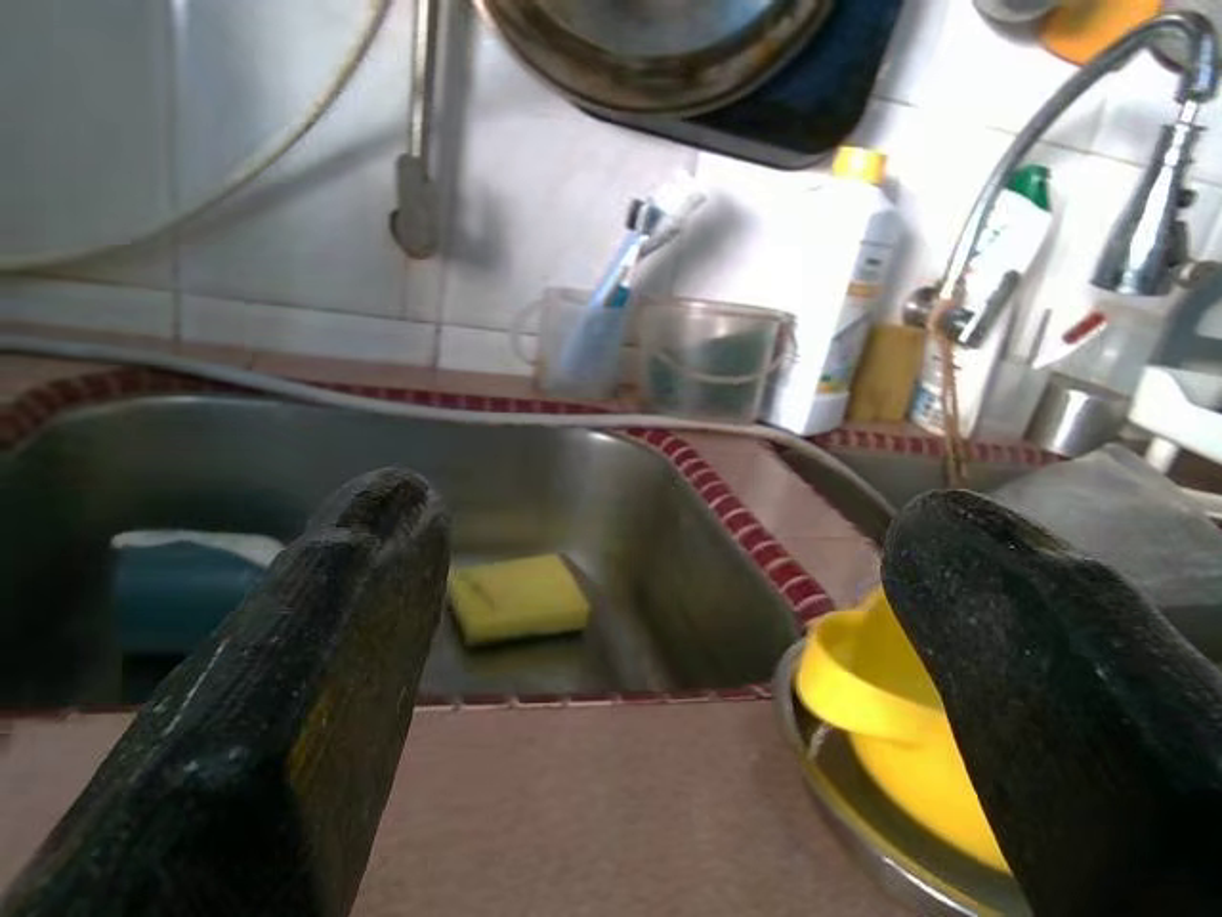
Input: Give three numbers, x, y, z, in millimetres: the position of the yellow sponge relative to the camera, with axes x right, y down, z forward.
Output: (-63, 107, 575)
